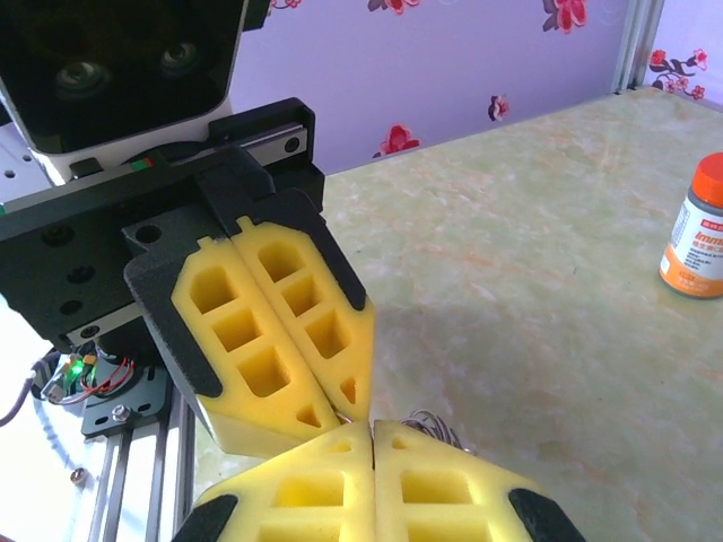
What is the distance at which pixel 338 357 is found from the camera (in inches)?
4.43

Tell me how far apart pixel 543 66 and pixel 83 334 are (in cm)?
76.7

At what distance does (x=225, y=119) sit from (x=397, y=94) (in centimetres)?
58.7

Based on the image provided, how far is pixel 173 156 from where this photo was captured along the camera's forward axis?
0.13m

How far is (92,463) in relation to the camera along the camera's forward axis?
1.102 feet

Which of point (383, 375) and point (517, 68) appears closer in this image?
point (383, 375)

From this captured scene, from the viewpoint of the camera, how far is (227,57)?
0.10 meters

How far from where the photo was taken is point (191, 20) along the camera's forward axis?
0.288 ft

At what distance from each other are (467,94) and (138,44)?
0.69m

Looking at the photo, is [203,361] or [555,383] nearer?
[203,361]

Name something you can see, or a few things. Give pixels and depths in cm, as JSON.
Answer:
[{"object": "orange-capped bottle", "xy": [695, 226], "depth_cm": 32.8}]

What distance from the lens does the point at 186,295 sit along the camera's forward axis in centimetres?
10.5

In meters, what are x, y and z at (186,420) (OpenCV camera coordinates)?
(-0.144, 0.121, 0.354)

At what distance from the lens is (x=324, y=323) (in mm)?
116

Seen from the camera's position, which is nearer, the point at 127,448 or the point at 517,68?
the point at 127,448

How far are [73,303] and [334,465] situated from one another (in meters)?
0.10

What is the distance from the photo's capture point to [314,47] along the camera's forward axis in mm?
601

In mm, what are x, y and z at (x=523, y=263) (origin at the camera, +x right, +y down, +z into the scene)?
(155, -8, 427)
